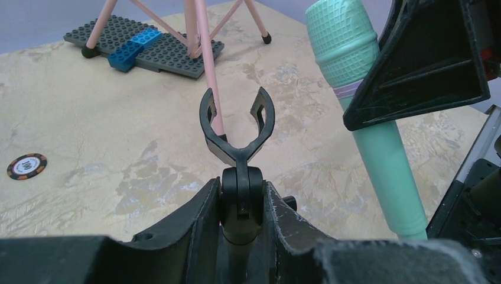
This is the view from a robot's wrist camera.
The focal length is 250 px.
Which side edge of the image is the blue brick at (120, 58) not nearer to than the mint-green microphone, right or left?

right

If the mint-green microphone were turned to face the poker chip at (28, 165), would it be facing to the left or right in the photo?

left

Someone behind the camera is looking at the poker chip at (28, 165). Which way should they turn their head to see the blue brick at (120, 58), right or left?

right

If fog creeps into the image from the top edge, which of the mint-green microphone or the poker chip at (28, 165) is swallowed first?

the mint-green microphone

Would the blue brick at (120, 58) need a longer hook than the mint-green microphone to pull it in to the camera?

yes

